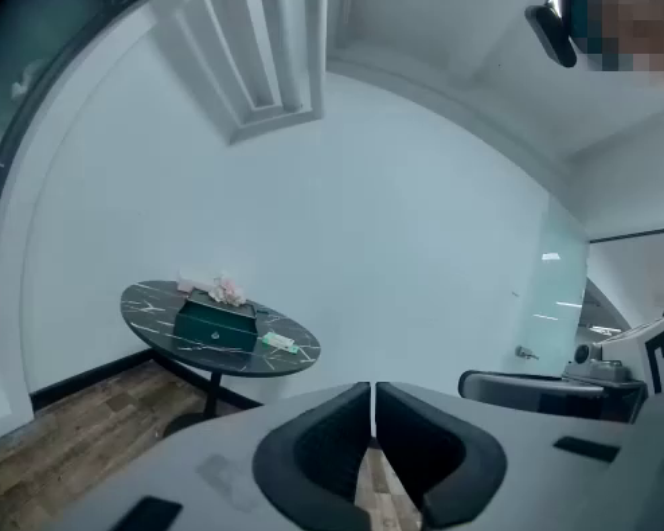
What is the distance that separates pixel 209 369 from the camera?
1.372 feet

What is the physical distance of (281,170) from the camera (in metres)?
1.266

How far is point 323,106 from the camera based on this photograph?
1199 millimetres

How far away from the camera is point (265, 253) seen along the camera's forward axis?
1.215 metres

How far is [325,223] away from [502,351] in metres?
1.567

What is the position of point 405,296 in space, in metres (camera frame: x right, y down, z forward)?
(0.443, 0.186, 1.165)

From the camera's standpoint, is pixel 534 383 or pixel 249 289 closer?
pixel 534 383

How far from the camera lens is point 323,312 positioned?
3.836 ft

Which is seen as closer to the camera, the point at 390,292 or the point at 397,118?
the point at 390,292

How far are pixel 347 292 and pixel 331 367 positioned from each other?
468 millimetres

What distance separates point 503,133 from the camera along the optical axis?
1.285m

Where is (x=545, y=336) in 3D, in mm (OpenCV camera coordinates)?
(1763, 573, 1070)

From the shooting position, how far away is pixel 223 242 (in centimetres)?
122.7

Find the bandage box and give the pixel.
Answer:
(280,340)

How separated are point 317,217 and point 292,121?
2.475 feet

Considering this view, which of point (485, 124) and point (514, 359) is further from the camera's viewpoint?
point (485, 124)

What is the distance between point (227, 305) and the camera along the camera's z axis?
69.9cm

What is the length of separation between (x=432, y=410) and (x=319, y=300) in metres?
1.131

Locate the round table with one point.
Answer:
(151, 311)

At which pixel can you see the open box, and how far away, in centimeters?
(214, 330), 52.0 centimeters
